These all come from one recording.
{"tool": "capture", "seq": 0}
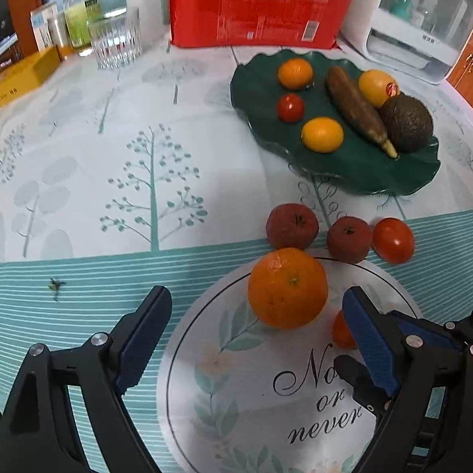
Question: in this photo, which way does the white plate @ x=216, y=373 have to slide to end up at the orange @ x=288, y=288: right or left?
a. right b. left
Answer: a

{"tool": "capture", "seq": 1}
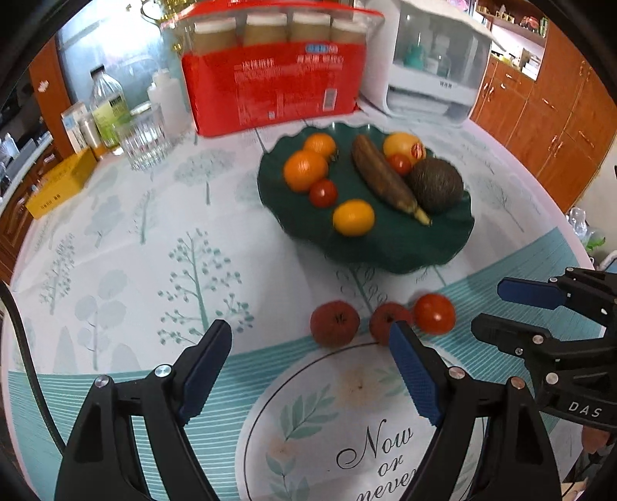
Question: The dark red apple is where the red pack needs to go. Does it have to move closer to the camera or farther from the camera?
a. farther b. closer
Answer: b

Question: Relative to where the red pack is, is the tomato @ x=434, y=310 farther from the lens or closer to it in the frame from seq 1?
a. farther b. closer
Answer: b

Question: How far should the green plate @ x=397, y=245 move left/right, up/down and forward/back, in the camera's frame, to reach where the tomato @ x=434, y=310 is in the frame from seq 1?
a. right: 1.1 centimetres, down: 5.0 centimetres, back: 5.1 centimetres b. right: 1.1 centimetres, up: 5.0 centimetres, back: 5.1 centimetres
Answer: a

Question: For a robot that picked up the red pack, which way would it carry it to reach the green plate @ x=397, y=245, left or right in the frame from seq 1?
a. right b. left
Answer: a

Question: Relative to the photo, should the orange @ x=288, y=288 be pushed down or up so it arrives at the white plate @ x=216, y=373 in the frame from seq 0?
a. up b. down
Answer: b

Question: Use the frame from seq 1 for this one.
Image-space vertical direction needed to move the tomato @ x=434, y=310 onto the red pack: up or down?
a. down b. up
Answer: b

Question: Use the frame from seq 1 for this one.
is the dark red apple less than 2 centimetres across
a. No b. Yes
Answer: a

